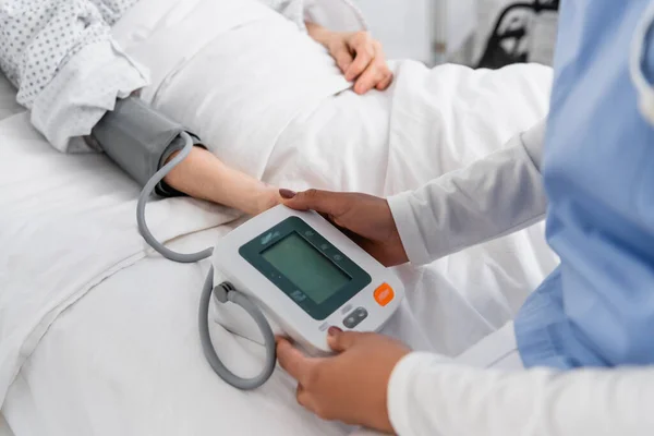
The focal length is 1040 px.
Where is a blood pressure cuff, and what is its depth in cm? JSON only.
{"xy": [140, 141], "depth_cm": 91.6}
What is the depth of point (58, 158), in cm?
97.3
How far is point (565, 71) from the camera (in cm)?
67.6
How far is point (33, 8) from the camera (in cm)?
103.8
